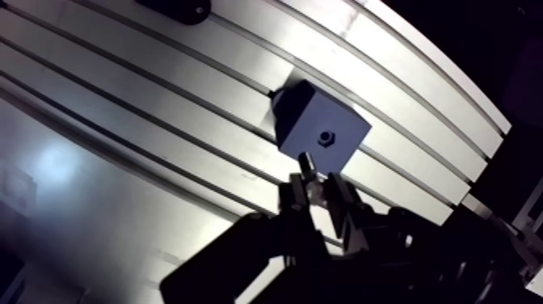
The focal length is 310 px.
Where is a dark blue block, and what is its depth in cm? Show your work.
Pixel: (321, 128)
Edge pixels: (293, 158), (332, 97)
Span in the image = sqrt((332 - 293)**2 + (158 - 97)**2) = 72 px
Actual span ~ 7.6 cm
Distance = focal length * actual span / span in the image = 310 * 7.6 / 72 = 32.7 cm
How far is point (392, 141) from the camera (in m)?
0.398
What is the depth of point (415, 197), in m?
0.435
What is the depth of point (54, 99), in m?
0.365
